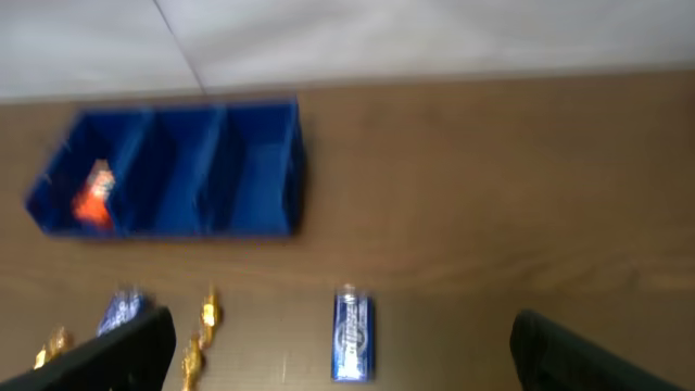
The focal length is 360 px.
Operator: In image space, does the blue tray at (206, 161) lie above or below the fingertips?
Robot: above
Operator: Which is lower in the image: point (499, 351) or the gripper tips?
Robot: point (499, 351)
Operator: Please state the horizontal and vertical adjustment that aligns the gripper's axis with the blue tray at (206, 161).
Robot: 161 mm left, 77 mm down
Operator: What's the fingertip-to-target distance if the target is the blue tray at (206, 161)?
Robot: approx 343 mm
